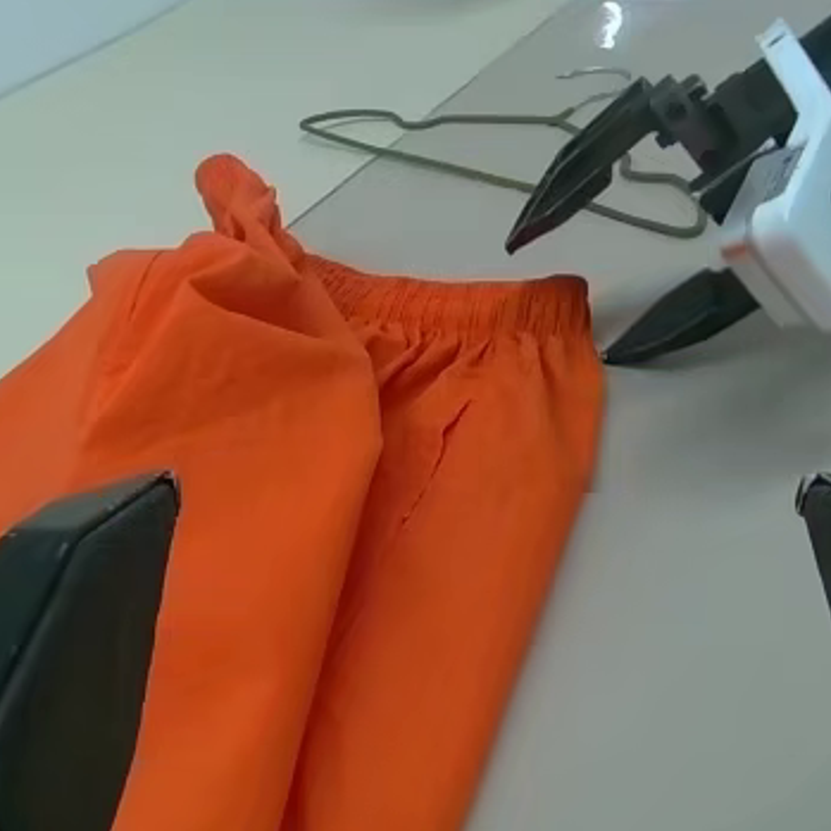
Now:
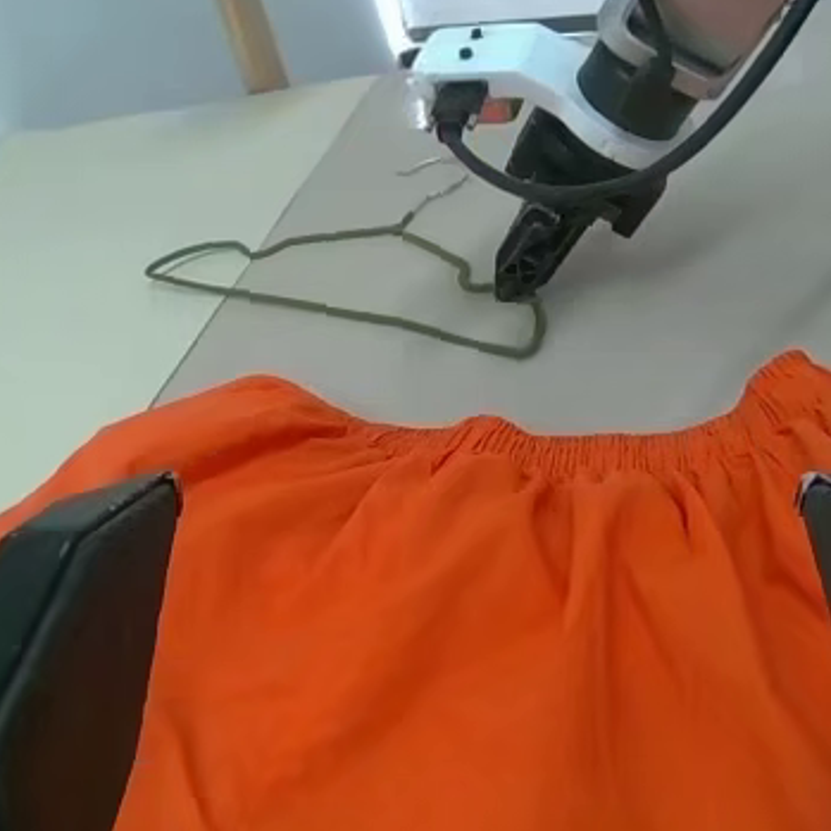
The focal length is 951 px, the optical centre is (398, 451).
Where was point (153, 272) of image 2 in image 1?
[308, 126]
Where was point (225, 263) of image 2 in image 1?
[379, 129]
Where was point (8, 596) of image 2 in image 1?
on the gripper
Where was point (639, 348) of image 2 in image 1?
hidden
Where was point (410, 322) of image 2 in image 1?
hidden
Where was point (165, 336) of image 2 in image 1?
[308, 180]
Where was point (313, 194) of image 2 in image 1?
[483, 83]
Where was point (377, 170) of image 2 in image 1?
[552, 73]
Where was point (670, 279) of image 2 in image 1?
hidden
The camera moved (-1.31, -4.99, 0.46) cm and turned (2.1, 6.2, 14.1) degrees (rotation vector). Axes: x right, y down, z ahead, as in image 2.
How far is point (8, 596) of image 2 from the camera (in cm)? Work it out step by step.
Same point in image 1: it moves with the camera, so can't triangulate
Depth by eye ~ 7.2 cm
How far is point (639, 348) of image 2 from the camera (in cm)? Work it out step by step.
Same point in image 1: hidden, so can't triangulate
Depth by eye ~ 42.6 cm
